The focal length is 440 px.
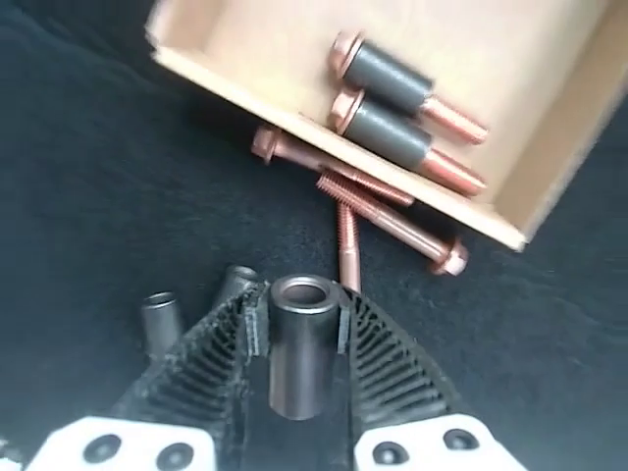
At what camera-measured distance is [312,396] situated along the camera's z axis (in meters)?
0.128

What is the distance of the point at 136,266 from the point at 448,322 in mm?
159

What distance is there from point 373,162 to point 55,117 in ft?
0.484

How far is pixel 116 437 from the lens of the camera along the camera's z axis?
0.247ft

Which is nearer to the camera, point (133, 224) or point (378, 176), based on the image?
point (378, 176)

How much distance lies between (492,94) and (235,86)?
0.111 metres

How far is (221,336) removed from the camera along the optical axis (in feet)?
0.351

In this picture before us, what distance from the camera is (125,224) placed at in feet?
0.710

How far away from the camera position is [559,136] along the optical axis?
0.184 metres

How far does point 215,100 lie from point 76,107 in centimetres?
6.3

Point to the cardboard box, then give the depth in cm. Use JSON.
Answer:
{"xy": [549, 137], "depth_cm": 18.9}

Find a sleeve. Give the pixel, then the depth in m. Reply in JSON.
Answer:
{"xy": [296, 366], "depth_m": 0.123}

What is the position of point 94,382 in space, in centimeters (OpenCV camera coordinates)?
(-11.5, 8.2, 24.0)

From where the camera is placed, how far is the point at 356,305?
12.4 centimetres

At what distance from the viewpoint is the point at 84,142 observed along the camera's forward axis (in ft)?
0.678

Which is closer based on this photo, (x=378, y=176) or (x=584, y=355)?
(x=378, y=176)

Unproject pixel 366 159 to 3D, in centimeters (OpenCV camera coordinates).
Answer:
(2.1, -2.5, 16.1)

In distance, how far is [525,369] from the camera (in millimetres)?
229
